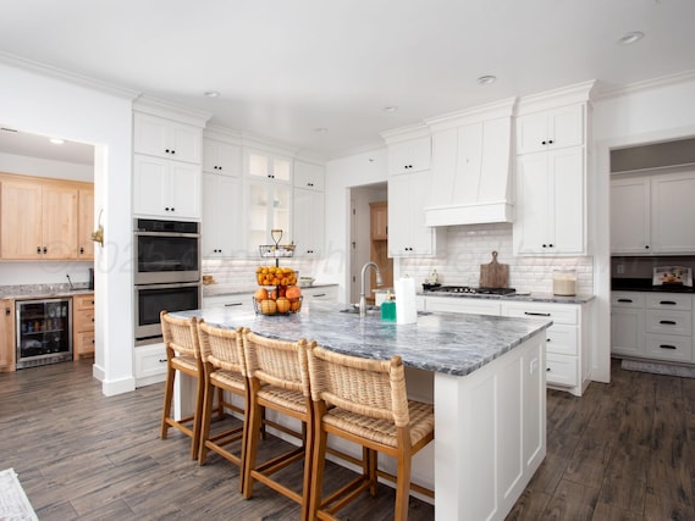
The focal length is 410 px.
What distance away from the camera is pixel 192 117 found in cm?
460

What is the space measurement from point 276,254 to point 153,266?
2.01 m

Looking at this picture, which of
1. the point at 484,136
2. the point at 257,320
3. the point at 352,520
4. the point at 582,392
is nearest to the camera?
the point at 352,520

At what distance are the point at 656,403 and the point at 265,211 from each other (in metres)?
4.94

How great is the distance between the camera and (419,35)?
10.1 ft

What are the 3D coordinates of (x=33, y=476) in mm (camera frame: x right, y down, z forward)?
(-1901, 1309, 2472)

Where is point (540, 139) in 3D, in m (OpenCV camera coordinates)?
(2.04, -1.28, 4.28)

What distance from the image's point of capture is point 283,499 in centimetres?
223

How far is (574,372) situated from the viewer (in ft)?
12.6

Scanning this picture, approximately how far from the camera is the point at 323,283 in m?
6.66

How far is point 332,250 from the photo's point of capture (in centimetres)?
671

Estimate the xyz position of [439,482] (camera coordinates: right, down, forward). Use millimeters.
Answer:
(376, 913, 1668)

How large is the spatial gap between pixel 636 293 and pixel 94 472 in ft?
19.1

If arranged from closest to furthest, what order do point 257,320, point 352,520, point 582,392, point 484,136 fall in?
1. point 352,520
2. point 257,320
3. point 582,392
4. point 484,136

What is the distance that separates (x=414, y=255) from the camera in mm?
5355

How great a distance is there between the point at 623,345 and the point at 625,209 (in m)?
1.82

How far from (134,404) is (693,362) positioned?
6.00 metres

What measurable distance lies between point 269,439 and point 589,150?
4.03 m

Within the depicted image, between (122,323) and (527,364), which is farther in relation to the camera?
(122,323)

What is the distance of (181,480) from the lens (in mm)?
2420

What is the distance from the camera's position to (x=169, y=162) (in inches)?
175

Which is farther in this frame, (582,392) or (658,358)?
(658,358)

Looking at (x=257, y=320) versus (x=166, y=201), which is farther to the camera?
(x=166, y=201)
